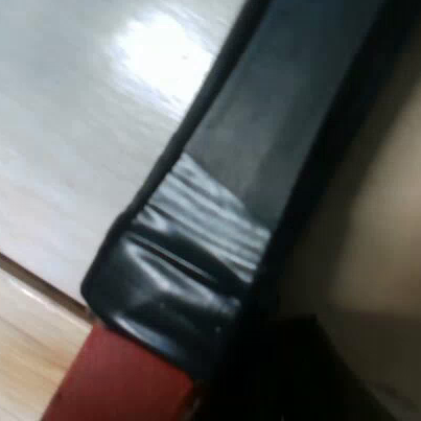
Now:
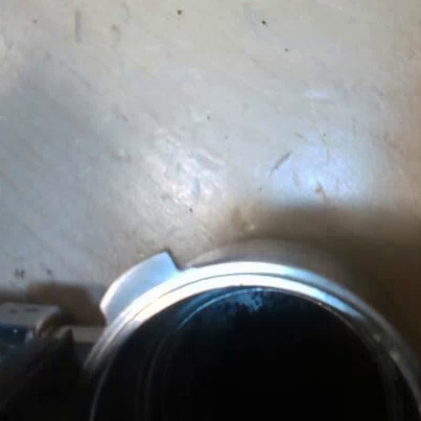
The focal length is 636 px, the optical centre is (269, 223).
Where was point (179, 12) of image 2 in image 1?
out of view
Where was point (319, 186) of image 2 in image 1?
out of view
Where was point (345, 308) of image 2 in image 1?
out of view
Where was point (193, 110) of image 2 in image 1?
out of view
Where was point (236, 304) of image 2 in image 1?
out of view
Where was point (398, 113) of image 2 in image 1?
out of view
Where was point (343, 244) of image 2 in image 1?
out of view
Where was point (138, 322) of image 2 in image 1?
out of view
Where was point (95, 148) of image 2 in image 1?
out of view
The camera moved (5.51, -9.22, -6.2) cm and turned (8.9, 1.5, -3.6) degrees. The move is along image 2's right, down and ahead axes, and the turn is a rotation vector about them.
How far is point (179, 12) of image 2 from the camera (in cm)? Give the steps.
Match in image 1: out of view, so can't triangulate
Estimated depth ~ 13.0 cm
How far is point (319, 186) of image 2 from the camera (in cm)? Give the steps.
Match in image 1: out of view, so can't triangulate
Estimated depth ~ 13.0 cm
